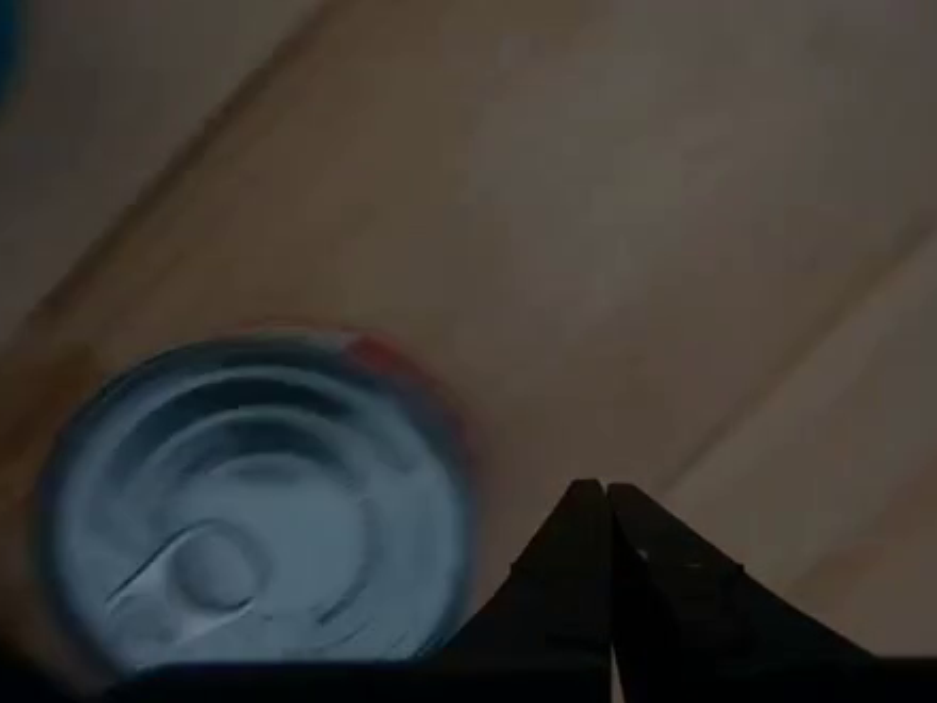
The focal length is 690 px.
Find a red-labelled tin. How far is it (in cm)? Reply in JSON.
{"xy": [248, 512], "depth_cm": 13.2}
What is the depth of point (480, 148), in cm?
15.6
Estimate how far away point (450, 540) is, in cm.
13.9
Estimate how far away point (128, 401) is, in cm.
12.7
